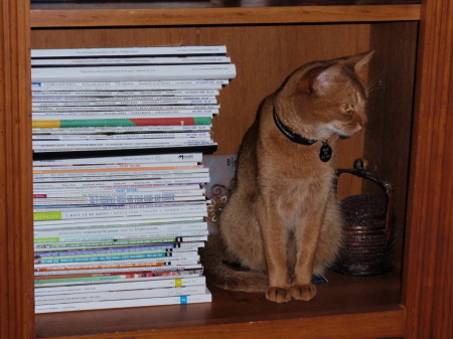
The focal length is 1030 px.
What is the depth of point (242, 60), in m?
1.790
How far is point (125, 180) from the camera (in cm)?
154.2
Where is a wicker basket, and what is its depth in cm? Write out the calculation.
Pixel: (366, 229)
Opposite edges: (362, 161), (365, 275)
Span in the image = sqrt((365 - 362)^2 + (275 - 161)^2) = 114 px
Real span: about 18.9 cm
Distance from the camera = focal length * real span / span in the image = 1030 * 18.9 / 114 = 170.8 cm
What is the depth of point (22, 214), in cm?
141.1
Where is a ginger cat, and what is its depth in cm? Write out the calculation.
Pixel: (288, 184)
Opposite edges: (252, 291), (334, 59)
Span in the image = sqrt((334 - 252)^2 + (291 - 59)^2) = 246 px
Real span: about 39.6 cm
Distance from the camera = focal length * real span / span in the image = 1030 * 39.6 / 246 = 165.8 cm
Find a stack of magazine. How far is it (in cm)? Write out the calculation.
Pixel: (121, 175)
Opposite edges: (107, 308), (135, 48)
Span in the image = sqrt((135 - 107)^2 + (308 - 48)^2) = 262 px
Real span: about 38.9 cm
Distance from the camera = focal length * real span / span in the image = 1030 * 38.9 / 262 = 152.9 cm
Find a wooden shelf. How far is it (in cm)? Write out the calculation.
Pixel: (212, 14)
Opposite edges: (31, 17), (418, 14)
Span in the image = sqrt((418 - 31)^2 + (17 - 14)^2) = 387 px
Real span: about 52.9 cm
Distance from the camera = focal length * real span / span in the image = 1030 * 52.9 / 387 = 140.8 cm
